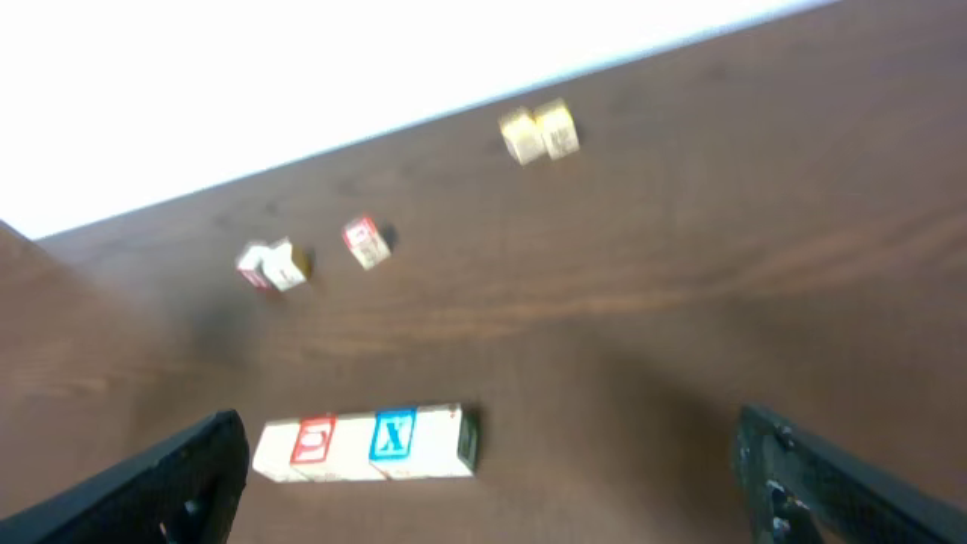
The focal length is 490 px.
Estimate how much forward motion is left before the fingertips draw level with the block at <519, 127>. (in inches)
16.1 inches.

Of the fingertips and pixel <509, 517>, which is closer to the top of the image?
The fingertips are closer to the top edge than pixel <509, 517>.

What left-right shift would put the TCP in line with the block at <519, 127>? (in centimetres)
About 3.5 centimetres to the right, I think.

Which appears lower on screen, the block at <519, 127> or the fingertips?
The fingertips are lower in the shot.

